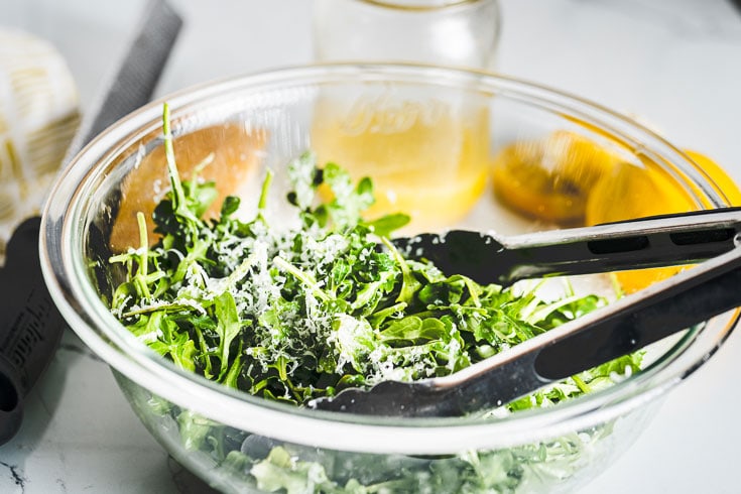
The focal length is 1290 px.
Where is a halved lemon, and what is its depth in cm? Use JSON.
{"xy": [550, 175], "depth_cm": 60.1}
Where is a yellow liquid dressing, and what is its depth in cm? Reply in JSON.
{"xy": [408, 152], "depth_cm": 61.2}
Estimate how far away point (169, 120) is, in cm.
52.8
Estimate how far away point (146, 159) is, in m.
0.52
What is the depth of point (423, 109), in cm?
59.6
